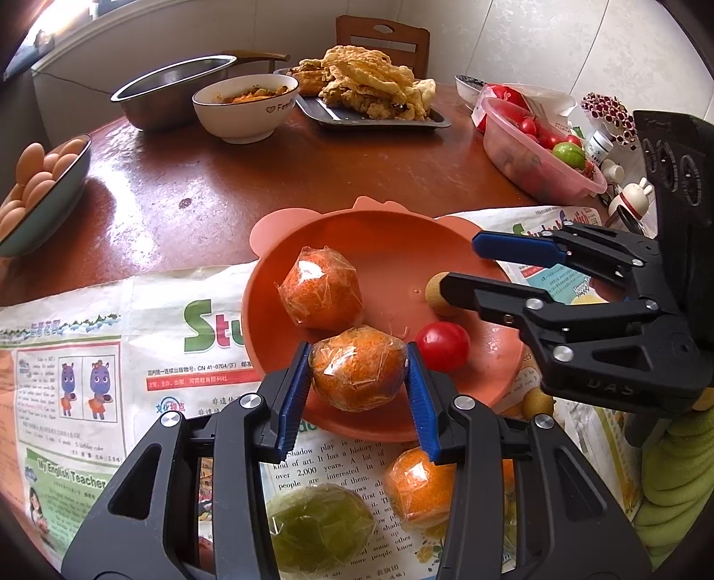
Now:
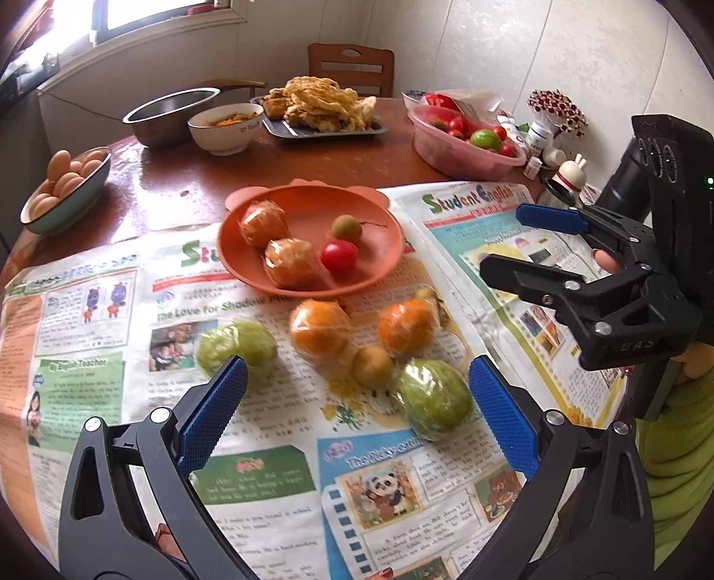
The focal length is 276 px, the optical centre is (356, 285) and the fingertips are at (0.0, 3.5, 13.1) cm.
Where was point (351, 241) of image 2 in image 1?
[457, 321]
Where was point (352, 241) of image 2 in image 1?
[458, 320]
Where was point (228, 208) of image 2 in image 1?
[256, 247]
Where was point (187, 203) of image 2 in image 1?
[189, 221]
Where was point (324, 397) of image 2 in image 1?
[420, 542]
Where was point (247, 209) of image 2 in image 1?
[295, 263]
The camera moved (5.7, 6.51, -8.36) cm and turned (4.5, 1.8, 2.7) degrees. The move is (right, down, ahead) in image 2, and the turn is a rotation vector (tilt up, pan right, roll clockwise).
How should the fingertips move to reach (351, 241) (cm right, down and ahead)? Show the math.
Same point in image 1: (457, 321)
Lens distortion: small
Corrected for the turn = (457, 321) rotated by (-4.5, -1.8, -2.7) degrees = (451, 338)
Parallax in x = 451 - 351 = 100 px
Pixels from centre = 451 - 356 = 95 px
Depth = (focal length * move right - pixels from centre * move ahead) / parallax = (276 * 5.7 - 95 * (-8.36)) / 100 = (1573.2 - (-794.2)) / 100 = 2367.4 / 100 = 23.7 cm
Right of the camera = (x - centre x) * depth / focal length = (351 - 356) * 23.7 / 276 = -0.4 cm
Down from the camera = (y - centre y) * depth / focal length = (241 - 285) * 23.7 / 276 = -3.8 cm
Offset = (right, down, depth) - fingertips = (-0.4, -3.8, 23.7) - (0.0, 3.5, 13.1) = (-0.4, -7.3, 10.6) cm
Between the fingers? no
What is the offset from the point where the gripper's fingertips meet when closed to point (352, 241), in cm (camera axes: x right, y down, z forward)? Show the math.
Same point in image 1: (458, 320)
Lens distortion: small
Corrected for the turn = (458, 320) rotated by (-4.5, -1.8, -2.7) degrees = (451, 337)
Parallax in x = 451 - 352 = 99 px
Pixels from centre = 451 - 356 = 95 px
Depth = (focal length * move right - pixels from centre * move ahead) / parallax = (276 * 5.7 - 95 * (-8.36)) / 99 = (1573.2 - (-794.2)) / 99 = 2367.4 / 99 = 23.9 cm
Right of the camera = (x - centre x) * depth / focal length = (352 - 356) * 23.9 / 276 = -0.3 cm
Down from the camera = (y - centre y) * depth / focal length = (241 - 285) * 23.9 / 276 = -3.8 cm
Offset = (right, down, depth) - fingertips = (-0.3, -3.8, 23.9) - (0.0, 3.5, 13.1) = (-0.3, -7.3, 10.8) cm
Between the fingers? no
